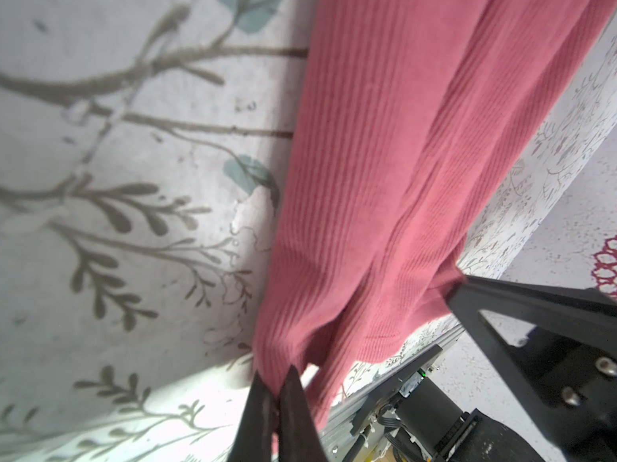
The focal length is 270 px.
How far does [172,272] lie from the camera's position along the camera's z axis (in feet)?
0.199

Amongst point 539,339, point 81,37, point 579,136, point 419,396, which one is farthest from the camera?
point 419,396

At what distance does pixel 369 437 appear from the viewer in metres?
0.337

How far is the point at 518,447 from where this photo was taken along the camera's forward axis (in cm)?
30.9

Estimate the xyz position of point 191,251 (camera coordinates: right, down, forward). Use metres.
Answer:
(-0.028, 0.004, 0.061)

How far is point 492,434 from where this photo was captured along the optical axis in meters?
0.322

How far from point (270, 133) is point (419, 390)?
393 mm

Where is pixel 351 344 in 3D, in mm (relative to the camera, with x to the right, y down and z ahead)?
(15, 40, 104)

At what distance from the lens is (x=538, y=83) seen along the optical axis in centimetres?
11.6

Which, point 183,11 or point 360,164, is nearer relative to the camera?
point 183,11

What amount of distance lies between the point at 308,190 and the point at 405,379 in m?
0.325

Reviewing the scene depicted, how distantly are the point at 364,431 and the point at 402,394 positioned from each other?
61 millimetres

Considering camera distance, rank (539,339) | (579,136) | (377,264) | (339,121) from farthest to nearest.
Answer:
(579,136) > (539,339) > (377,264) > (339,121)

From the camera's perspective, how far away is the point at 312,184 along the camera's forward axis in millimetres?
67

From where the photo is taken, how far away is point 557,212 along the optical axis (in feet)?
1.642

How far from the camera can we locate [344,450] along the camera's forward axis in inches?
13.48

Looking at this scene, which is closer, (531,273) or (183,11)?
(183,11)

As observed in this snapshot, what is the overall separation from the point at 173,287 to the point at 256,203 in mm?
28

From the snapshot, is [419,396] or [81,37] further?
[419,396]

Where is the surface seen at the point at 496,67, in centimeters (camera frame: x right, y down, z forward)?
(5.9, -4.9, 9.1)

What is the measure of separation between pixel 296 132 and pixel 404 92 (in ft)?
0.084

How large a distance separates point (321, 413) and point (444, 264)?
9.9 centimetres

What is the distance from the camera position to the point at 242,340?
9.2cm
